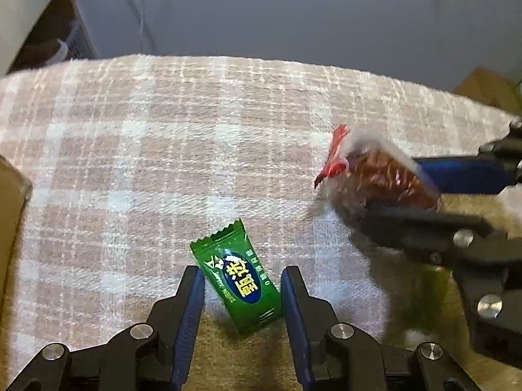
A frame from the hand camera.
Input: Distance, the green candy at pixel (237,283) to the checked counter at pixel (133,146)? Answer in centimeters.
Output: 8.3
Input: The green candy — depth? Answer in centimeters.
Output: 12.1
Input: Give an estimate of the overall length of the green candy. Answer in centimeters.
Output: 4.4
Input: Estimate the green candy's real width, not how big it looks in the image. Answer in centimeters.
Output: 2.2
